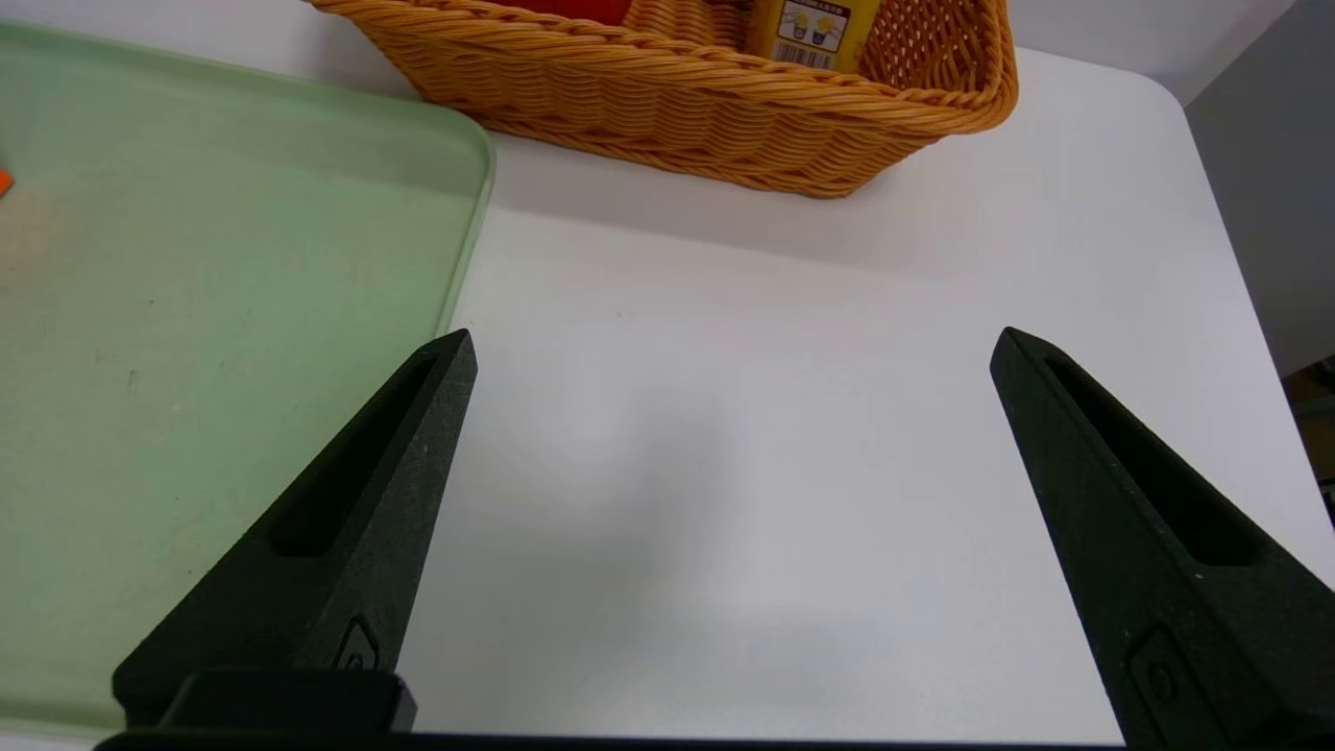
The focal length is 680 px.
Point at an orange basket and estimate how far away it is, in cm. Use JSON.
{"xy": [641, 92], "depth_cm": 28.0}
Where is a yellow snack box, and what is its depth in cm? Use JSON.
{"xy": [808, 32], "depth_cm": 32.8}
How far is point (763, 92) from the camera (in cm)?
25.6
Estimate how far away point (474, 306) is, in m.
0.287
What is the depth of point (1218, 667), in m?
0.065
